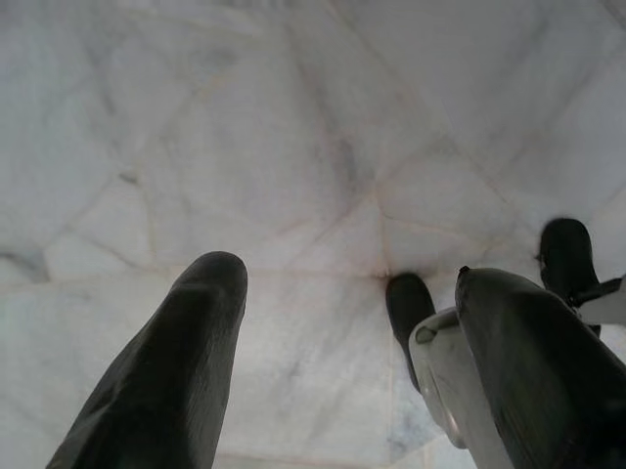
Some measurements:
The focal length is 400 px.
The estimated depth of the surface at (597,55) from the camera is 60.1 centimeters.
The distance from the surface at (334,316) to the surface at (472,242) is 25.2 centimeters.
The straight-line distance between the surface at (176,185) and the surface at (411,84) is 42.0 centimeters.
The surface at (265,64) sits 64.4 centimeters from the camera.
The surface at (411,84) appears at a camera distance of 62.3 centimeters.
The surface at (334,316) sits 64.9 centimeters from the camera.
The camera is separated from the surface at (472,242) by 62.6 centimeters.
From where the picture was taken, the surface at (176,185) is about 66.8 centimeters away.
